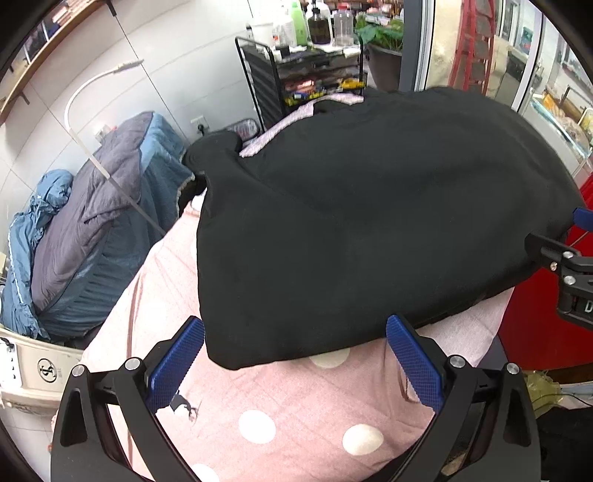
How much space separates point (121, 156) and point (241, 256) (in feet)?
2.749

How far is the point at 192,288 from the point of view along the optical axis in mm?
455

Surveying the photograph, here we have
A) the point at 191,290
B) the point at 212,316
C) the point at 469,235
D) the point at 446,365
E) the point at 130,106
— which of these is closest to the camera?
the point at 446,365

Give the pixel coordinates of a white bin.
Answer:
(30, 367)

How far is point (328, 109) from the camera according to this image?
0.334 metres

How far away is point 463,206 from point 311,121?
0.748 feet

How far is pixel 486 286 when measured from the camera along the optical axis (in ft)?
0.488

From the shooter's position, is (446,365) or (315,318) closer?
(446,365)

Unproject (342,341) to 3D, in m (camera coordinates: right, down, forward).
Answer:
(0.037, 0.075, 0.177)

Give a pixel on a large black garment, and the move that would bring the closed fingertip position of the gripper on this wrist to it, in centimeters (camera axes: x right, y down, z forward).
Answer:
[370,208], offset (6.8, -7.4, 7.0)

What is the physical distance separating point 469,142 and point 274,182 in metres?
0.230

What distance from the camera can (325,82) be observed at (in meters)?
0.684

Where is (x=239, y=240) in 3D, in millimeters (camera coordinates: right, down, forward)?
(-59, -11, 229)

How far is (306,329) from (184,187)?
0.965 m

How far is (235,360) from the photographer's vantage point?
20.7 centimetres

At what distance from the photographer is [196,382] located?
373 millimetres

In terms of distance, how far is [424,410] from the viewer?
270 mm

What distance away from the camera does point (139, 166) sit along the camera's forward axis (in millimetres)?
637

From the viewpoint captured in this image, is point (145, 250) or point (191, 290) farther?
point (145, 250)
